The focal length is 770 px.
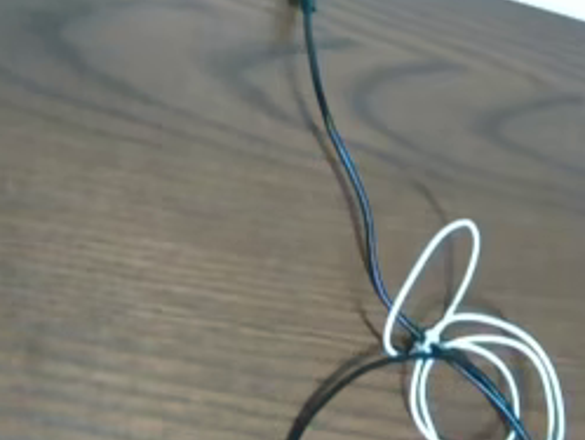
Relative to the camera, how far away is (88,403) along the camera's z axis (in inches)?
14.95

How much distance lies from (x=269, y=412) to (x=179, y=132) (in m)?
0.17

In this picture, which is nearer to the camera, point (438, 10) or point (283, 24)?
point (283, 24)

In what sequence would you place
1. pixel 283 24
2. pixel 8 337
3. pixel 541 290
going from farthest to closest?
pixel 541 290 → pixel 283 24 → pixel 8 337

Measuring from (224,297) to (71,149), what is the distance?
119 mm

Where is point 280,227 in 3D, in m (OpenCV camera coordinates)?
(-0.009, 0.005, 0.466)

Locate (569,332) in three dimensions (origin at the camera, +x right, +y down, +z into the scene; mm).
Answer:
(188, 80, 561)

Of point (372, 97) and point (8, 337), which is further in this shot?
point (372, 97)

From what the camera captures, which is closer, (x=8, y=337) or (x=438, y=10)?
(x=8, y=337)

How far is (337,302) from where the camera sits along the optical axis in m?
0.47

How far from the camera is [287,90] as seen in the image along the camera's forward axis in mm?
493

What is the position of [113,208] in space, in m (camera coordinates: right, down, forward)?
(-0.099, -0.007, 0.415)

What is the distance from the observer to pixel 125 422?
38.7cm

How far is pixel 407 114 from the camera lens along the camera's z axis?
538 mm

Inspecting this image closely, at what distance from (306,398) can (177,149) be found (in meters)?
0.16

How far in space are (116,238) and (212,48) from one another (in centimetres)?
13.8

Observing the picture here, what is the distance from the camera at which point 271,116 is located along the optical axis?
0.48 m

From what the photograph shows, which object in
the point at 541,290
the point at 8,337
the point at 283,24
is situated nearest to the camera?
the point at 8,337

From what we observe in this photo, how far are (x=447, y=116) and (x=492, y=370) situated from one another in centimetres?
17.4

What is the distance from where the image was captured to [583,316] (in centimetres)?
57.1

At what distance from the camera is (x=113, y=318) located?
399 millimetres

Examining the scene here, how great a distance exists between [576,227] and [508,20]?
0.16 m

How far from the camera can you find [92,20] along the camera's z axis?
43.8 centimetres
